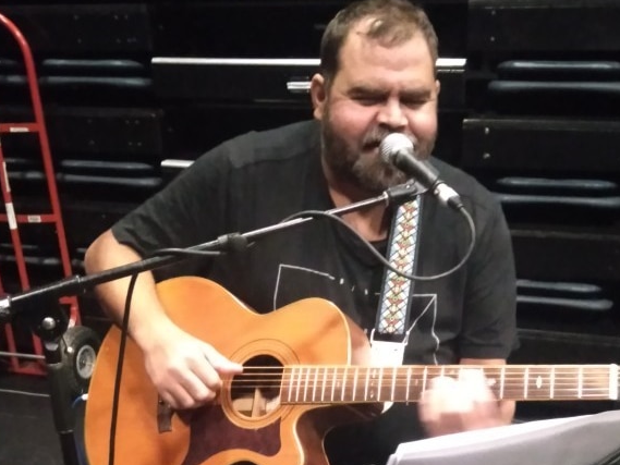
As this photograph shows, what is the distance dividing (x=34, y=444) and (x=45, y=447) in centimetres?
4

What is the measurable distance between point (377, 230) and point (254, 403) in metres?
0.39

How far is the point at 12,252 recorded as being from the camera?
2.75 meters

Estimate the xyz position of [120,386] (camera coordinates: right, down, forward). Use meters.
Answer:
(-0.35, 0.28, 1.41)

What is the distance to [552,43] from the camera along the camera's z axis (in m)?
1.94

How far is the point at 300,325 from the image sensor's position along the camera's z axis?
4.32 ft

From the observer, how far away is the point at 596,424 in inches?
34.1

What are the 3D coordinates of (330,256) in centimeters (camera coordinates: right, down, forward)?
(4, 4, 141)

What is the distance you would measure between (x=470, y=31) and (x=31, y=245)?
167cm

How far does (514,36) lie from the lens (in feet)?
6.45

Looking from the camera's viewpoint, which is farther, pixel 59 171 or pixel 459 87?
pixel 59 171

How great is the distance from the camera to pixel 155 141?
7.89ft

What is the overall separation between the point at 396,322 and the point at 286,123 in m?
1.18

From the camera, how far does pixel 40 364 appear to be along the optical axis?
108 inches

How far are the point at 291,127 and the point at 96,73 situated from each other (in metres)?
1.13

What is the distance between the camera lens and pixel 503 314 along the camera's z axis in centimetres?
141

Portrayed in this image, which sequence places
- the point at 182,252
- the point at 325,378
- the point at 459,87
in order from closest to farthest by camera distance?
the point at 182,252, the point at 325,378, the point at 459,87

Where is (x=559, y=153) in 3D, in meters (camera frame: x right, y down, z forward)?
(0.66, -0.21, 2.00)

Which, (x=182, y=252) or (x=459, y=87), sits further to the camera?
(x=459, y=87)

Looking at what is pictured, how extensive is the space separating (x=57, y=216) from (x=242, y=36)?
0.84 meters

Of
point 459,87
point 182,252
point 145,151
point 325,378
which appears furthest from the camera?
point 145,151

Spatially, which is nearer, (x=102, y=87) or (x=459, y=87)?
(x=459, y=87)

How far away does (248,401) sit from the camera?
133 centimetres
